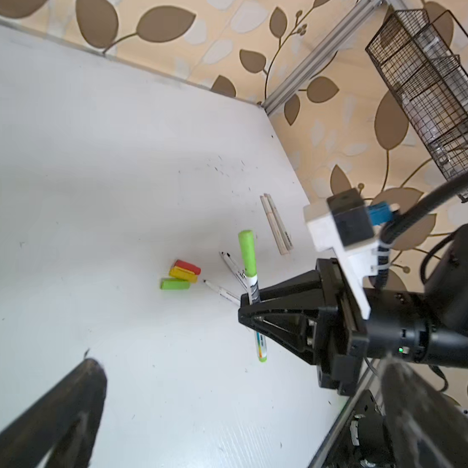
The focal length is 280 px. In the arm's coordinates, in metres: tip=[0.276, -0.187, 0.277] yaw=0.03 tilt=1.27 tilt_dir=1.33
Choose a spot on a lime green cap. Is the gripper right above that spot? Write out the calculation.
Lime green cap: pixel (251, 252)
Going straight down, the gripper lands at: (43, 438)
Gap right in the picture: about 0.074 m
Gap up in the picture: about 0.115 m
Picture right, in the arm's axes = (cos(yaw), sin(yaw)) = (cos(0.03), sin(0.03)) = (1.000, 0.030)
Picture up, in the arm's axes = (-sin(yaw), cos(yaw)) = (-0.030, 1.000)
Move = gap right * picture right + gap up * picture up = 0.074 * (1.000, 0.030) + 0.115 * (-0.030, 1.000) = (0.071, 0.117) m
Target = tip + move = (0.276, -0.187) + (0.071, 0.117) = (0.347, -0.070) m
Length of the move = sqrt(0.071^2 + 0.117^2) = 0.137 m
Lined up (within 0.02 m)? 0.137 >= 0.02, so no
